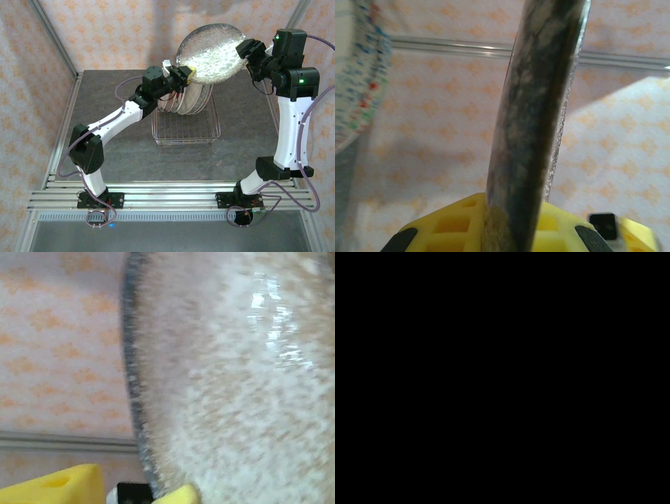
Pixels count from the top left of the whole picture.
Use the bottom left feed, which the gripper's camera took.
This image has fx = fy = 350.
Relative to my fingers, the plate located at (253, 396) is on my right.
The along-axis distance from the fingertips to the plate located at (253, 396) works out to 0.09 metres.
